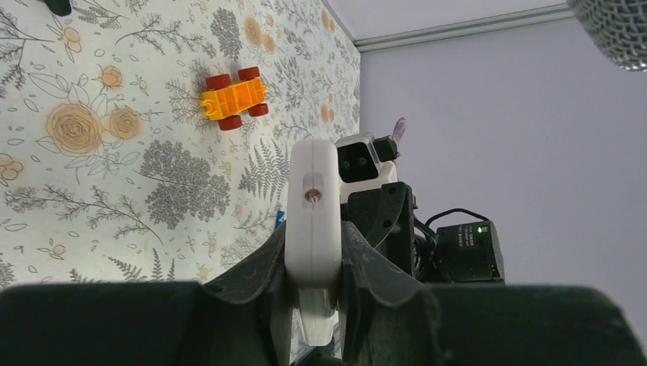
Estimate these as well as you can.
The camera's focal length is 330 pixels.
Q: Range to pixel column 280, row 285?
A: approximately 3.4 in
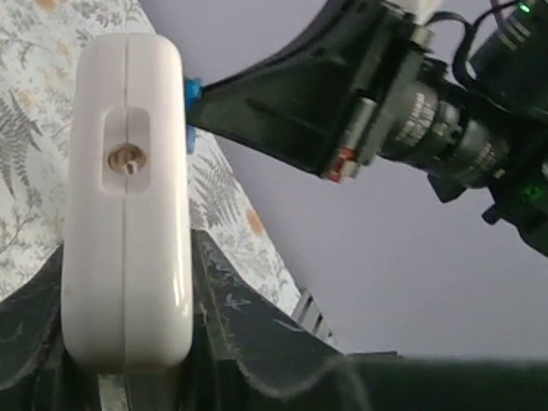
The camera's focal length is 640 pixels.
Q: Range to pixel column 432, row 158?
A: approximately 15.7 in
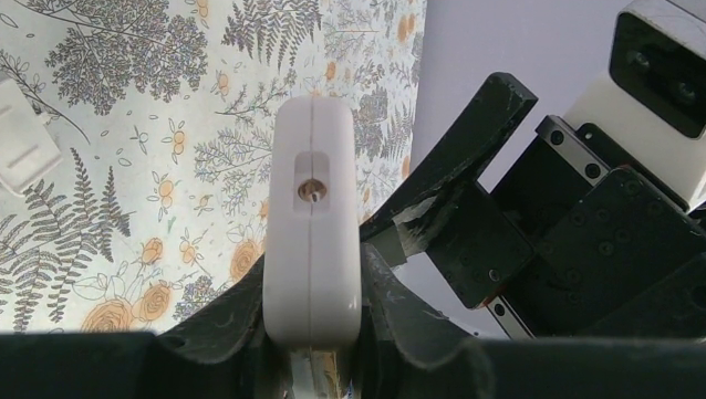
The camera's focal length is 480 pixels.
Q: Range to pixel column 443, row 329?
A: approximately 3.2 in
